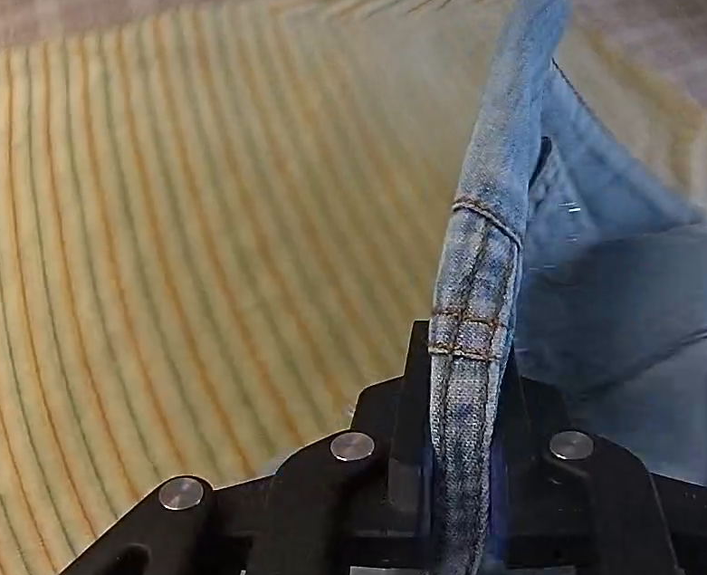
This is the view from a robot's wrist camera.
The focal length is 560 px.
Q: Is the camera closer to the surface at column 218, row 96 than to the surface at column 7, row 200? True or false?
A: false
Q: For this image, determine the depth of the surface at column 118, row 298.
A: 19.4 cm
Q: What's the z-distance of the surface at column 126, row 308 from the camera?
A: 19.5 cm
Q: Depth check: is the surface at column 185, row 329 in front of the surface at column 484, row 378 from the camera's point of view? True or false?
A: false
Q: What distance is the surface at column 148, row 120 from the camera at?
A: 22.5 cm
